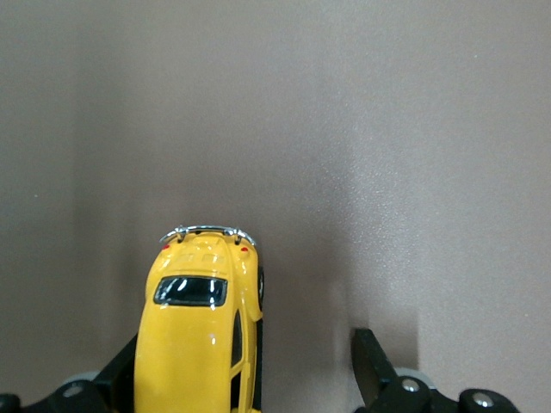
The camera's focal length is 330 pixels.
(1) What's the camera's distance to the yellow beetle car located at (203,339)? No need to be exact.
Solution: 0.11 m.
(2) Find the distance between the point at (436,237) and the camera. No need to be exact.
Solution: 0.15 m.
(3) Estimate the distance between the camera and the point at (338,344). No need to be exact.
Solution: 0.15 m.
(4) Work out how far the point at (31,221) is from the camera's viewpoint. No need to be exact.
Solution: 0.15 m.
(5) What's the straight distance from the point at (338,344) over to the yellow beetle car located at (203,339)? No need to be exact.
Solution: 0.07 m.
